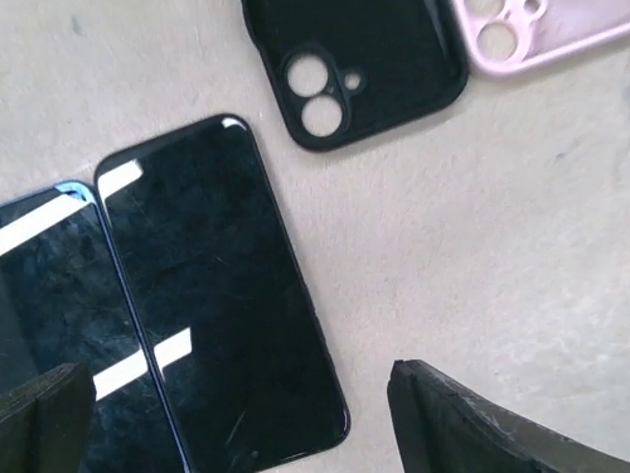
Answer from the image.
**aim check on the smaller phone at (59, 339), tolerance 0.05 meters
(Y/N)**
N

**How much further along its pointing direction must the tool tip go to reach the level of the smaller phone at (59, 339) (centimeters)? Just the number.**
5.7

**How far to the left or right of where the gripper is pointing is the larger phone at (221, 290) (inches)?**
0.5 to the left

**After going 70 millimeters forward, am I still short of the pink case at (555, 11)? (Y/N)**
Y

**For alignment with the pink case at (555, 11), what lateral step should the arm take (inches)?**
4.8 to the right

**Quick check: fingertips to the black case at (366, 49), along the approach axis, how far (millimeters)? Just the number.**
137

